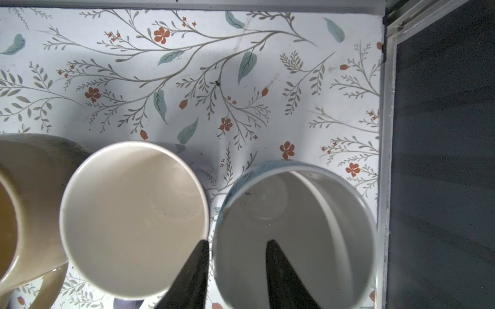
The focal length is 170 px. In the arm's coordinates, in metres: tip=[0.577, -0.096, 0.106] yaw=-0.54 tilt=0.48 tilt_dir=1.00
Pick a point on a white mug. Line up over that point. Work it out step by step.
White mug: pixel (134, 217)
Where the gripper would land: (235, 202)
Gap right in the image ~ -0.086 m
Gap up in the image ~ -0.002 m
Image right, in the arm's axes = (cos(yaw), sin(yaw)) = (cos(-0.54), sin(-0.54)) = (0.858, -0.514)
Image up, in the arm's axes = (-sin(yaw), cos(yaw)) = (0.514, 0.858)
Move = gap right * image right + gap up * image up = -0.086 * (0.858, -0.514) + (-0.002) * (0.514, 0.858) = (-0.075, 0.042) m
Target = tip + move = (0.577, -0.096) + (-0.075, 0.042) = (0.502, -0.054) m
Distance to move = sqrt((-0.075)**2 + 0.042**2) = 0.086 m
Lined up before moving (within 0.02 m)? 0.086 >= 0.02, so no
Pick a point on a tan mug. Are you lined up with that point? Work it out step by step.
Tan mug: pixel (40, 159)
Where the gripper would land: (235, 202)
Gap right in the image ~ -0.126 m
Gap up in the image ~ 0.046 m
Image right, in the arm's axes = (cos(yaw), sin(yaw)) = (cos(-0.54), sin(-0.54)) = (0.858, -0.514)
Image up, in the arm's axes = (-sin(yaw), cos(yaw)) = (0.514, 0.858)
Move = gap right * image right + gap up * image up = -0.126 * (0.858, -0.514) + 0.046 * (0.514, 0.858) = (-0.084, 0.104) m
Target = tip + move = (0.577, -0.096) + (-0.084, 0.104) = (0.493, 0.008) m
Distance to move = sqrt((-0.084)**2 + 0.104**2) = 0.134 m
Lined up (within 0.02 m)? 0.134 >= 0.02, so no
